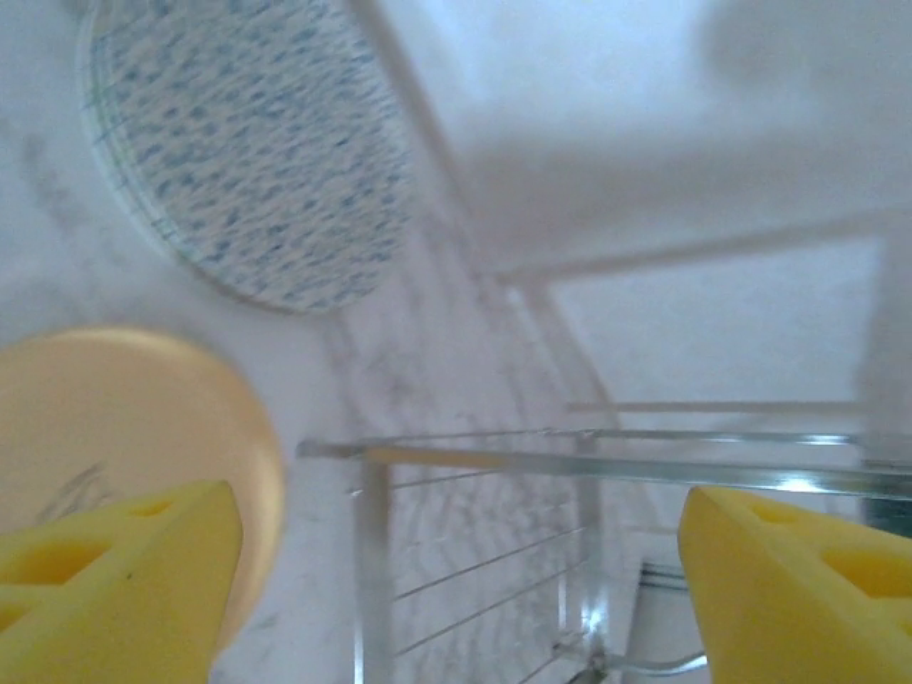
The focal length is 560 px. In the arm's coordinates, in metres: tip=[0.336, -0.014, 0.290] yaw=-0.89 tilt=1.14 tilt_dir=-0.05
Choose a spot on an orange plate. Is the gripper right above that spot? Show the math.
Orange plate: pixel (130, 443)
Spot straight below the gripper: left of the image
Offset right in the image ≈ 0.066 m
Offset up in the image ≈ 0.018 m
Image right, in the arm's axes = (cos(yaw), sin(yaw)) = (cos(-0.89), sin(-0.89)) = (0.629, -0.777)
Image up, in the arm's axes = (-sin(yaw), cos(yaw)) = (0.777, 0.629)
Move = offset right × image right + offset up × image up = 0.066 × (0.629, -0.777) + 0.018 × (0.777, 0.629) = (0.056, -0.040) m
Goal = tip + move = (0.336, -0.014) + (0.056, -0.040) = (0.392, -0.054) m
Length of the move = √(0.056² + (-0.040)²) = 0.069 m
Lined up (within 0.02 m)? 0.069 ≥ 0.02, so no
